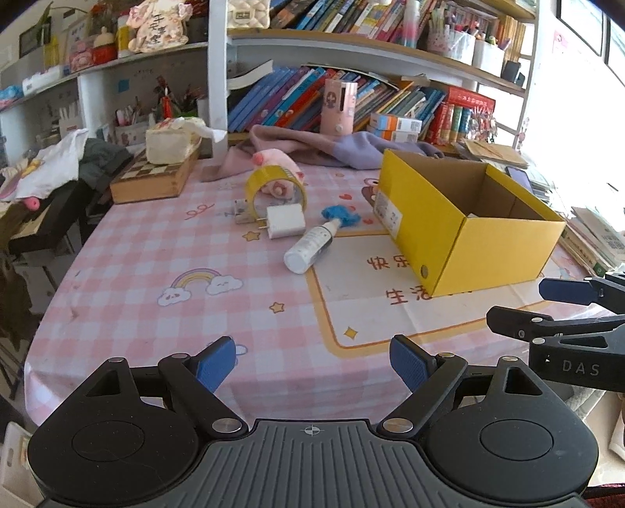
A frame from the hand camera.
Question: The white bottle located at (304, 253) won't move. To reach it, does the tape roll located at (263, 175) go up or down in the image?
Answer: Down.

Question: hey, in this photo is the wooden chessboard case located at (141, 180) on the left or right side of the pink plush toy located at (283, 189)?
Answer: Left.

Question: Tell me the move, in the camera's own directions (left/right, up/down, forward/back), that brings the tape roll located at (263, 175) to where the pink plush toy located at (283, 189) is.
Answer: Right by 2.4 cm / down by 1.0 cm / forward by 4.0 cm.

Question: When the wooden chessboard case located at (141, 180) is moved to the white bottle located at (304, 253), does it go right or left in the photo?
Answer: Right.

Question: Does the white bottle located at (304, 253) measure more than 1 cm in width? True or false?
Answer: True.

